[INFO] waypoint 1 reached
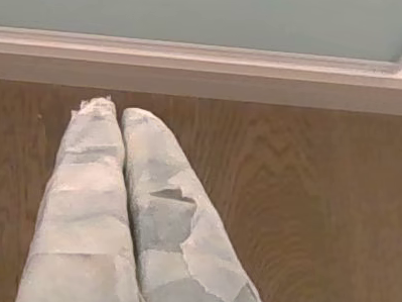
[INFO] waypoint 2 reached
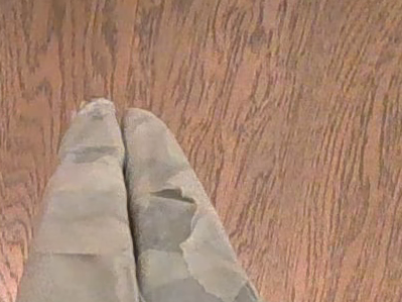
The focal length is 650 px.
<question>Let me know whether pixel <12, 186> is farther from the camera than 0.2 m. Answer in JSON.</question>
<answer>{"result": true}</answer>
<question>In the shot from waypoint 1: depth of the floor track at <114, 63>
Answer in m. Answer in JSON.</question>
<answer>{"result_m": 0.775}</answer>
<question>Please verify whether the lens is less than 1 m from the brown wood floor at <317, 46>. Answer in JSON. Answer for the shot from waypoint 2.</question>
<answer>{"result": true}</answer>
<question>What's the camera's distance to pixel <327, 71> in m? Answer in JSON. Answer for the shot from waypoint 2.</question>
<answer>{"result_m": 0.514}</answer>
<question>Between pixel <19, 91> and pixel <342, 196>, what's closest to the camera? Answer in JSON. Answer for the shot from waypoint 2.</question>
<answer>{"result": "pixel <19, 91>"}</answer>
